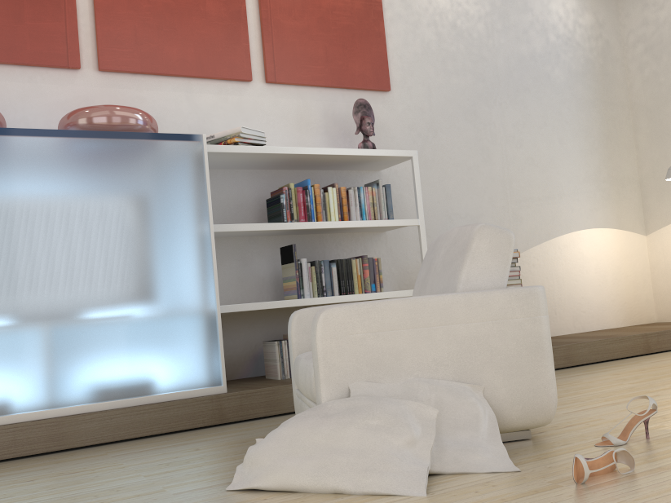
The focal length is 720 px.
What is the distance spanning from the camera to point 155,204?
3720 millimetres

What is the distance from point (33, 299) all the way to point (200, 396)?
3.19 feet

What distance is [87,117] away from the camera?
12.2 feet

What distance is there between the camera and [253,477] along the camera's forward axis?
91.6 inches

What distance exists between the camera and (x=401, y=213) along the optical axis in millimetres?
5334

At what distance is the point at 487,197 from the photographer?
5.76m

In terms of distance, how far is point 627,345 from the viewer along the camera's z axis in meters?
5.33

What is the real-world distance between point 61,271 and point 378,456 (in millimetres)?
1977

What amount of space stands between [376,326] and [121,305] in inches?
61.9

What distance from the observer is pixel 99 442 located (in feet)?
11.2

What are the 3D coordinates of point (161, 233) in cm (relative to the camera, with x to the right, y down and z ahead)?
(-90, -9, 372)

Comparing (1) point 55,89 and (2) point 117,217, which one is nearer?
(2) point 117,217

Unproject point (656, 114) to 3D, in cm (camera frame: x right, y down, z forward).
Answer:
(283, -121, 652)

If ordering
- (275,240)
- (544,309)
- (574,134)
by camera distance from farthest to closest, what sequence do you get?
(574,134) > (275,240) > (544,309)

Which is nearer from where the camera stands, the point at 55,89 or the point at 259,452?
the point at 259,452

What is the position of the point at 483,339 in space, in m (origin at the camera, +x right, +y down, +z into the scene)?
(0.54, 0.32, 2.65)

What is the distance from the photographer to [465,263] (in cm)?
282

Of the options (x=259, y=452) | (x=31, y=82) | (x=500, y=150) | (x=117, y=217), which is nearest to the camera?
(x=259, y=452)

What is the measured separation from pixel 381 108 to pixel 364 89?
0.66 feet

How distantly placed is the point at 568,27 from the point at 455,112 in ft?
5.24

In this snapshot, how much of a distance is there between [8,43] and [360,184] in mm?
2437

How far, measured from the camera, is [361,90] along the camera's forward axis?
5.28 metres

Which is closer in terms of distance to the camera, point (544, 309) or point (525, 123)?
point (544, 309)
